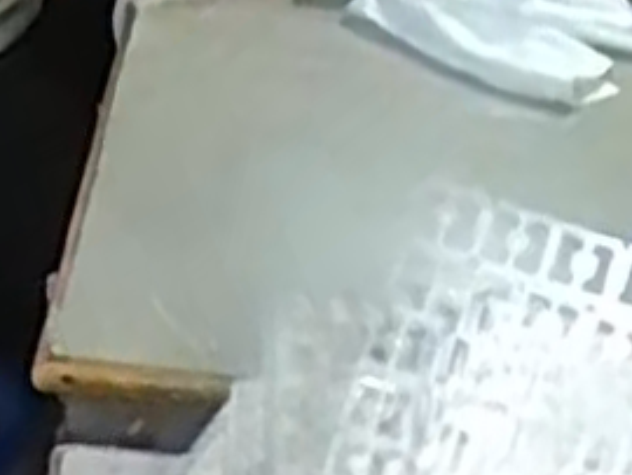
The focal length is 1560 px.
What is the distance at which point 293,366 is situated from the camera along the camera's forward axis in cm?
40.9

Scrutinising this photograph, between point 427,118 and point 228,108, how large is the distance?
0.303ft

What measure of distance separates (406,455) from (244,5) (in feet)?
1.691

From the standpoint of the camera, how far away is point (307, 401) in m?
0.393

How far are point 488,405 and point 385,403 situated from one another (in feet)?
0.079

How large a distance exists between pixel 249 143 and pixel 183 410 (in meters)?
0.199

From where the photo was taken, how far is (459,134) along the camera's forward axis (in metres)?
0.709

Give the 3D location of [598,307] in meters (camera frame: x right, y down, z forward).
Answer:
(0.067, 0.017, 0.384)

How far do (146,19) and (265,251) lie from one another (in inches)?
9.50

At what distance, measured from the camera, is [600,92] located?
772 mm

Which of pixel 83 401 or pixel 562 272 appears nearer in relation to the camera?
pixel 562 272

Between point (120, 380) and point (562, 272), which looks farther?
point (120, 380)

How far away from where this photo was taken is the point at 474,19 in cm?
81.8

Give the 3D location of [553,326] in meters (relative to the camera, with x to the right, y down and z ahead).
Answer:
(0.056, 0.021, 0.382)

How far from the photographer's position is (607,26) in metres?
0.848

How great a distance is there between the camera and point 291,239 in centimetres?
62.0

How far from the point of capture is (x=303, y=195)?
64.7 centimetres

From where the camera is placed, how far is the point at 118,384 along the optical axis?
51.1 centimetres

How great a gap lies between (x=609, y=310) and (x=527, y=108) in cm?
37.2

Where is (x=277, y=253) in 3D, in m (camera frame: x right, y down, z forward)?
(-0.015, 0.006, 0.608)
